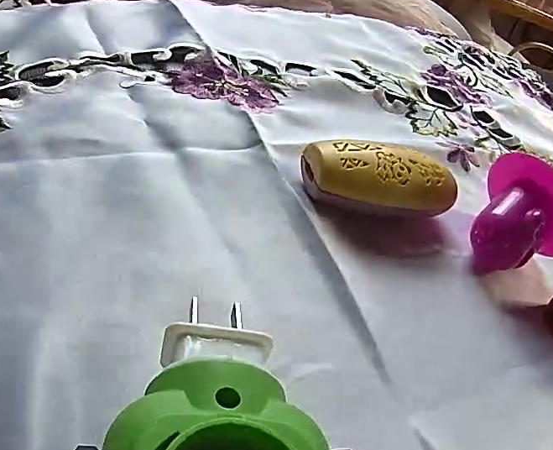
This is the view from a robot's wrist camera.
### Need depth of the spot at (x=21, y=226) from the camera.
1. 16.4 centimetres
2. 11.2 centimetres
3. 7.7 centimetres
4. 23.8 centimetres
1

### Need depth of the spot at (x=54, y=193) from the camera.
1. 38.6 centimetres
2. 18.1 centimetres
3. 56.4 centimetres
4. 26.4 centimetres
2

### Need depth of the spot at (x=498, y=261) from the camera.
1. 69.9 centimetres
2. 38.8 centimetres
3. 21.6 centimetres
3

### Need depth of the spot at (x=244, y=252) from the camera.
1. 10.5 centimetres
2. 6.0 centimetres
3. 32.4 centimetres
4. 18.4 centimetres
4

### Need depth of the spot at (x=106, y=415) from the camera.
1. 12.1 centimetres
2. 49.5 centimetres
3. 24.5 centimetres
1

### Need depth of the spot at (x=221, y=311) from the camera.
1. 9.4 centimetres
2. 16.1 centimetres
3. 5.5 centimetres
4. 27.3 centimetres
2

